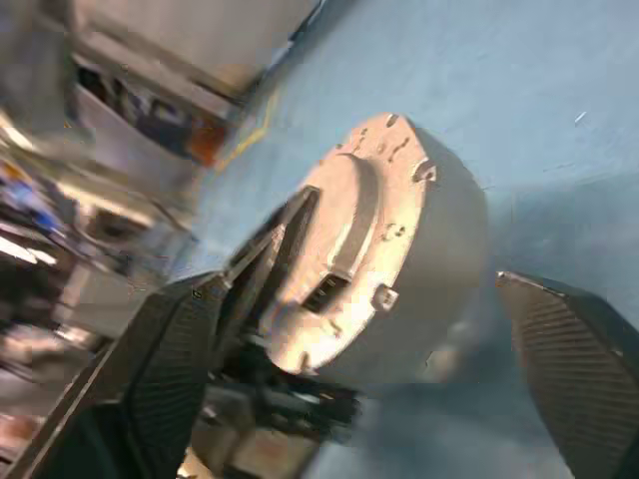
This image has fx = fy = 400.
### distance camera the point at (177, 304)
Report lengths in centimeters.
Around 7 centimeters.

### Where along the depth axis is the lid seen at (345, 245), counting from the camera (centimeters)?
The depth is 10 centimeters.

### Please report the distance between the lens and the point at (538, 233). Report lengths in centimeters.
Depth: 17 centimeters.

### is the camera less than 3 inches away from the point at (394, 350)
no

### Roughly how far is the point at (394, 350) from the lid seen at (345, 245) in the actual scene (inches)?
My estimate is 1 inch.

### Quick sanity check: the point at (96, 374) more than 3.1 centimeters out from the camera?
yes

